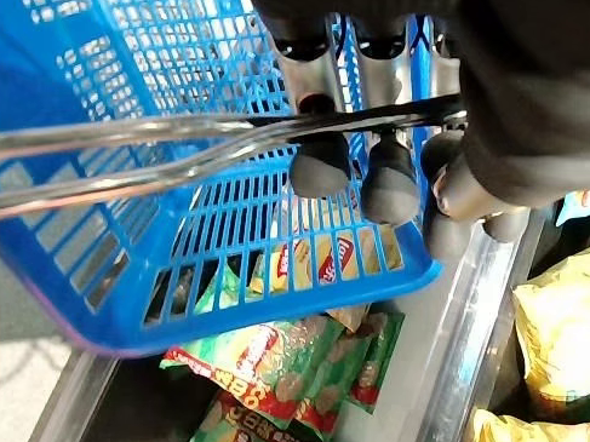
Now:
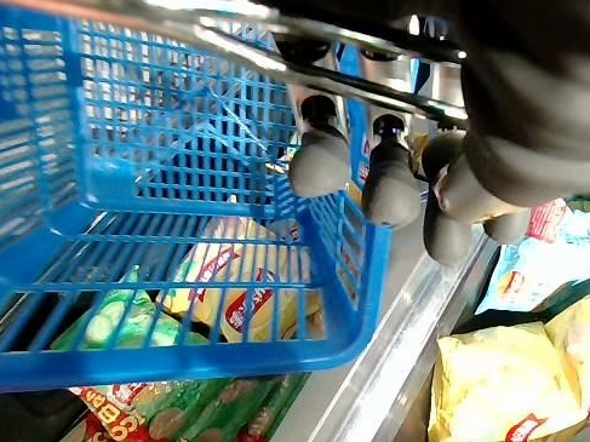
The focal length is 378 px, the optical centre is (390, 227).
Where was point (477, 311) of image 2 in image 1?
[559, 223]
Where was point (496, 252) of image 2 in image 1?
hidden
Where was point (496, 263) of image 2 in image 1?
hidden
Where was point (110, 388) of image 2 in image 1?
[234, 365]
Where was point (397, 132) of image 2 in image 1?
on the gripper
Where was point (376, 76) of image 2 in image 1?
on the gripper
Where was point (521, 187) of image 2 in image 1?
on the gripper
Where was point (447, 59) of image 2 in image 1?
on the gripper
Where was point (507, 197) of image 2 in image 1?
on the gripper
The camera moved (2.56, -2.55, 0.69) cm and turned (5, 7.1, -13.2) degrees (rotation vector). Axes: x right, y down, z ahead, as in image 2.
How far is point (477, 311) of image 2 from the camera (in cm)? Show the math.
Same point in image 1: (559, 223)
Lens distortion: small
Corrected for the turn = (559, 223) rotated by (-5, -7.1, 13.2) degrees = (500, 287)
Parallax in y = 287 − 311 = -24 px
Pixels from centre = 287 − 227 = 60 px
Depth = (focal length × move down − pixels from centre × move ahead) / parallax = (378 × (-2.55) − 60 × 0.69) / (-24) = (-963.9 − 41.4) / (-24) = -1005.3 / (-24) = 41.9 cm
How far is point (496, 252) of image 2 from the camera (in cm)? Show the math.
Same point in image 1: hidden, so can't triangulate
Depth ≈ 40.3 cm
